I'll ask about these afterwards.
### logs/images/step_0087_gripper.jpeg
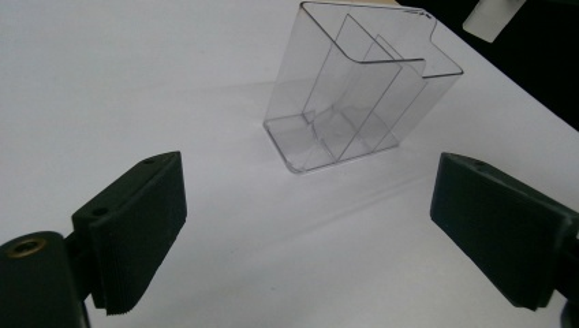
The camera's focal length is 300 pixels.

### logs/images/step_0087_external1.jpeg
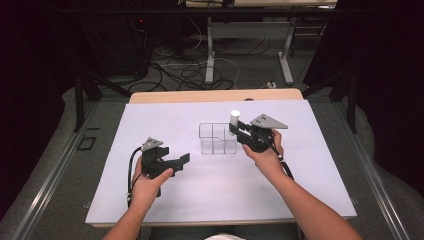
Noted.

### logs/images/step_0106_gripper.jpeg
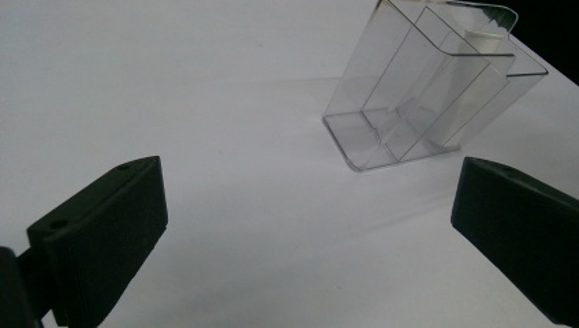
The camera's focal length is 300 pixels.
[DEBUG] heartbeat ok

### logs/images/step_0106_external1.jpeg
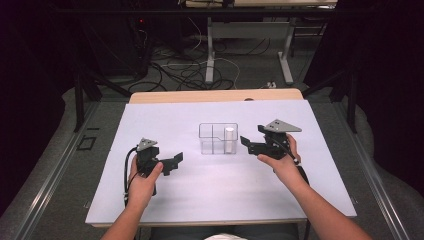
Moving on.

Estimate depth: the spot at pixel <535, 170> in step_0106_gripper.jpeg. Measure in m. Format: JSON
{"value_m": 0.287}

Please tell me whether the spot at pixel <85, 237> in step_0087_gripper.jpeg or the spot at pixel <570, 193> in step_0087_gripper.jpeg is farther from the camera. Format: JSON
{"value": "spot at pixel <570, 193> in step_0087_gripper.jpeg"}

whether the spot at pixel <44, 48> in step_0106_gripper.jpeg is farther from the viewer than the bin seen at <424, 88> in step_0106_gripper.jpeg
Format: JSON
{"value": true}

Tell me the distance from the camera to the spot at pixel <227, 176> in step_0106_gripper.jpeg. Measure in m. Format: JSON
{"value_m": 0.189}

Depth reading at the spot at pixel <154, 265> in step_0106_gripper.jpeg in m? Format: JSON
{"value_m": 0.146}

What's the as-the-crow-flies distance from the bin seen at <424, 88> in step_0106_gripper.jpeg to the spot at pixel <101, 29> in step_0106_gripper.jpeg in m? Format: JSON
{"value_m": 0.249}

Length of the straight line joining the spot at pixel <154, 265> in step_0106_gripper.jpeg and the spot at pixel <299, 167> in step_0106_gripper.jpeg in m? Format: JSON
{"value_m": 0.109}

